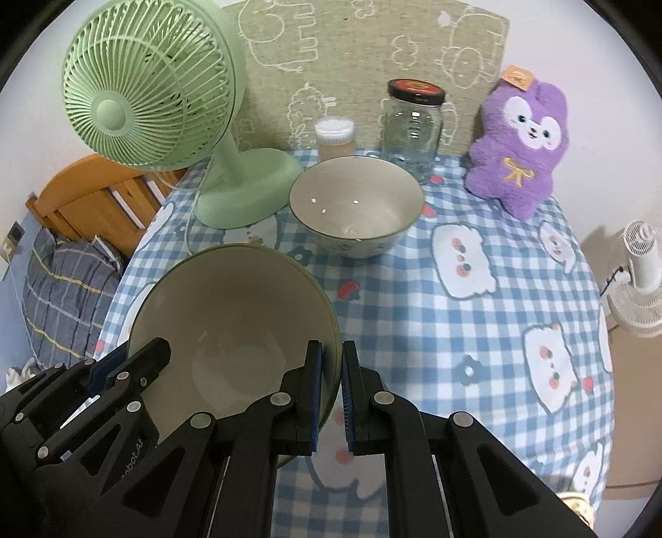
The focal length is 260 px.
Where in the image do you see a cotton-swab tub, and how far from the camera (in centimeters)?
(334, 133), 29.3 centimeters

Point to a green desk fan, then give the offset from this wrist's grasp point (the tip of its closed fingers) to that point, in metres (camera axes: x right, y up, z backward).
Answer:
[153, 99], offset (-0.134, 0.176, 0.010)

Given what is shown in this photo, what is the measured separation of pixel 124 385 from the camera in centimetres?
8.0

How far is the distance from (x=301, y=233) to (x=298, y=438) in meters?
0.257

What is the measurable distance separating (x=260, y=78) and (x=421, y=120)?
24.6 cm

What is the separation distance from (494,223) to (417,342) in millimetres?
207

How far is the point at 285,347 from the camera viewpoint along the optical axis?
5.97 inches

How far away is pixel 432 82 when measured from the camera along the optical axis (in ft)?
0.847

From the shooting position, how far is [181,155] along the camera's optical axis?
19.9 centimetres

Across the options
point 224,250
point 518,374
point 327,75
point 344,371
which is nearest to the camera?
point 344,371

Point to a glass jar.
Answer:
[414,124]

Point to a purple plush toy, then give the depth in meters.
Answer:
(517, 149), 0.226 meters

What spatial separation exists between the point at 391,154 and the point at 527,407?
33.6 cm

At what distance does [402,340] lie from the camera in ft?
0.737

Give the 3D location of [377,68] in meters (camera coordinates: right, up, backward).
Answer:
(0.068, 0.302, -0.256)

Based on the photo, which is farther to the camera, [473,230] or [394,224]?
[473,230]

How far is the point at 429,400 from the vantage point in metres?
0.195

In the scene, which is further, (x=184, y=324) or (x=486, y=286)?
(x=486, y=286)

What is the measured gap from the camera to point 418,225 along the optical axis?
0.290m

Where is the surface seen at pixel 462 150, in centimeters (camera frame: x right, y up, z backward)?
(22.8, 22.7, -34.8)

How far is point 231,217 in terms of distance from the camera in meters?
0.310
